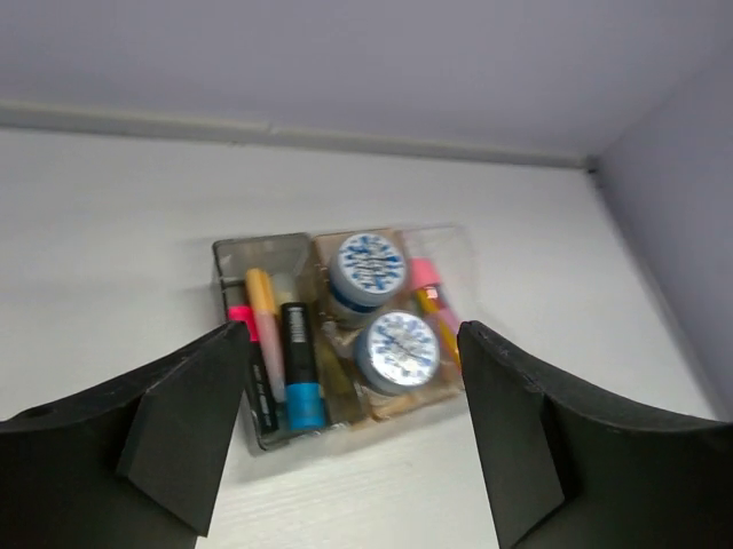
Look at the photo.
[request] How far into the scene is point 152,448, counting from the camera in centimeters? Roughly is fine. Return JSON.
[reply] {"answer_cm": 9}
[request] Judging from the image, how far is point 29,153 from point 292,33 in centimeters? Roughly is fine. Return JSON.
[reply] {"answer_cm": 26}
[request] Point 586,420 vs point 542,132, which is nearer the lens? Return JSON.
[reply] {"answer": "point 586,420"}
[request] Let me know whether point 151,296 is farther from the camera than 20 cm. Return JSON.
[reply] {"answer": true}
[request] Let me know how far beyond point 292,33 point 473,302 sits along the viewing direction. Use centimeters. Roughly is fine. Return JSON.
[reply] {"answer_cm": 7}
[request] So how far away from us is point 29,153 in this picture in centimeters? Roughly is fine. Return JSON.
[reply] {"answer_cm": 39}
